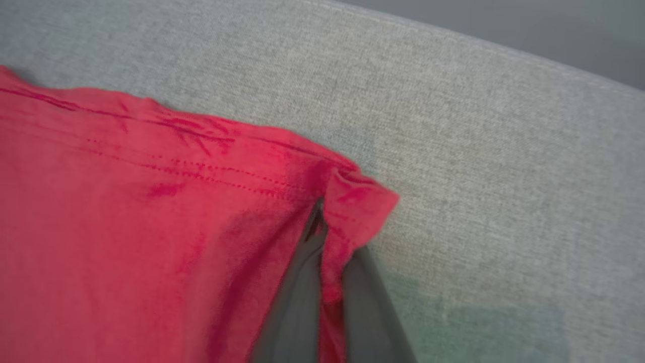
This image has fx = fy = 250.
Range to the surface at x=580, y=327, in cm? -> About 8.7 cm
